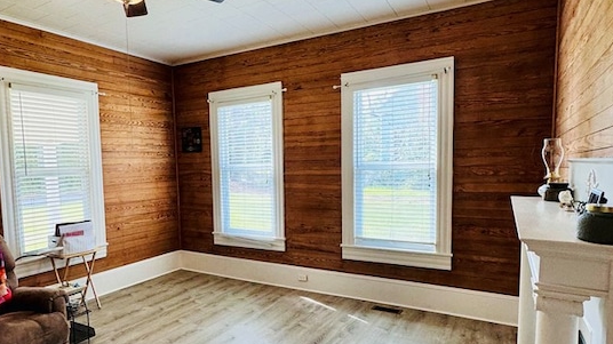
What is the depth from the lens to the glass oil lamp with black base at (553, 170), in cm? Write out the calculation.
Edges: (557, 137), (551, 202)
Actual span across the line of sight ≈ 37.4 cm
Span in the image = √((557 − 551)² + (202 − 137)²) = 65 px
Focal length ≈ 400 px
Depth = focal length × actual span / span in the image = 400 × 37.4 / 65 = 230.2 cm
